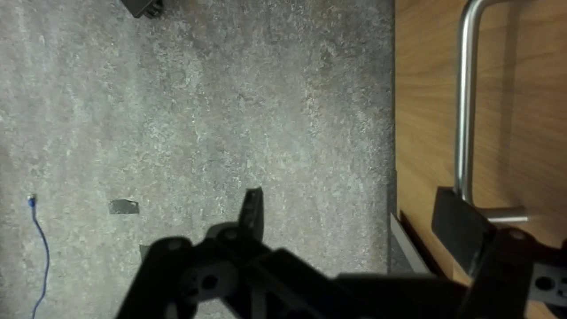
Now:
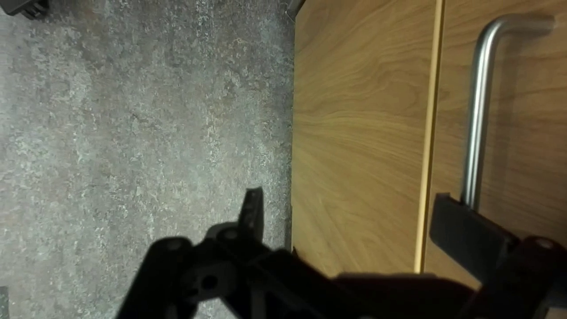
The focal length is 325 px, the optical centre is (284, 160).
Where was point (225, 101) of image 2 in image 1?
[322, 72]
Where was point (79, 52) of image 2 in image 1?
[191, 42]
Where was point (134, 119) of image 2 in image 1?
[241, 98]
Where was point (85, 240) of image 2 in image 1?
[208, 208]
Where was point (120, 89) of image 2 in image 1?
[226, 72]
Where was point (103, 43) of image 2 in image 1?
[209, 30]
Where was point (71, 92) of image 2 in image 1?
[187, 79]
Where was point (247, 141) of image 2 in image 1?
[346, 109]
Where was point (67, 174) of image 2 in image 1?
[190, 152]
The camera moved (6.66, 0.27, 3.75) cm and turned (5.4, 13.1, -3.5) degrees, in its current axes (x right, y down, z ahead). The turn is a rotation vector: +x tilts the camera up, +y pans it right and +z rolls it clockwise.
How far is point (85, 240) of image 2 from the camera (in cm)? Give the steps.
Match in image 1: (208, 208)
Lens distortion: small
Without the rotation = (208, 208) rotated by (-5.4, -13.1, 3.5) degrees = (117, 238)
Disparity in x = 117 - 85 = 32 px
Pixels from centre = 117 - 284 = -167 px
Depth = (focal length * move right - pixels from centre * move ahead) / disparity = (325 * 6.66 - (-167) * 3.75) / 32 = (2164.5 - (-626.25)) / 32 = 2790.75 / 32 = 87.2 cm
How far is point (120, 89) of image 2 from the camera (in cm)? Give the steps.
Match in image 1: (226, 72)
Lens distortion: small
Without the rotation = (226, 72) rotated by (-5.4, -13.1, 3.5) degrees = (152, 94)
Disparity in x = 152 - 120 = 32 px
Pixels from centre = 152 - 284 = -132 px
Depth = (focal length * move right - pixels from centre * move ahead) / disparity = (325 * 6.66 - (-132) * 3.75) / 32 = (2164.5 - (-495)) / 32 = 2659.5 / 32 = 83.1 cm
